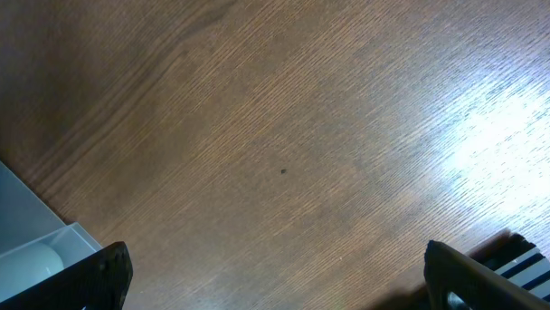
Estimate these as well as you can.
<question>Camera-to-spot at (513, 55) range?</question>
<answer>0.237 m</answer>
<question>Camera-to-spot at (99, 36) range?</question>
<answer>0.262 m</answer>
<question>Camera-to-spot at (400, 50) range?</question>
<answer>0.243 m</answer>
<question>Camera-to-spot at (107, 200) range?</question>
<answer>0.298 m</answer>
